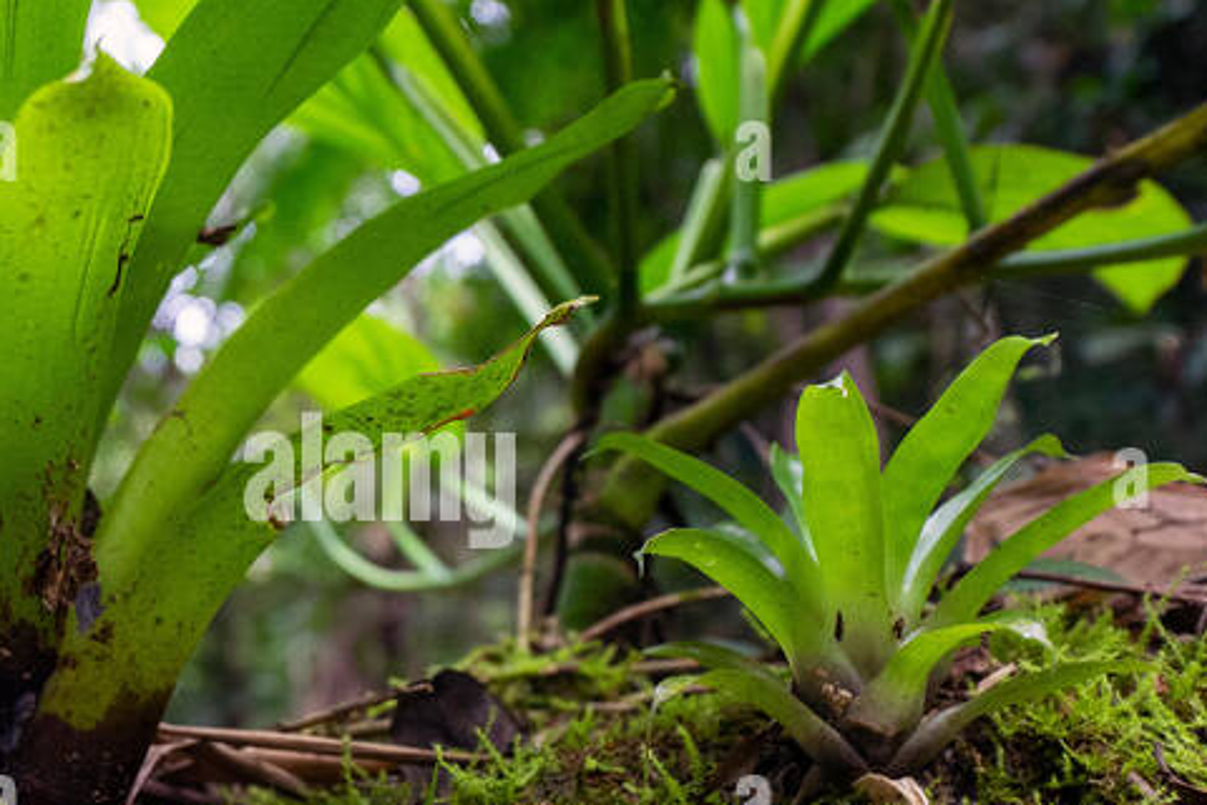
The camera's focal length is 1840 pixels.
Give your best guess for how wide the small green seedling at column 878, row 572 is. Answer: Around 2.4 inches, I'd say.
How far is the small green seedling at column 878, row 572 from me, looking through this camera? Answer: About 9.4 inches from the camera.
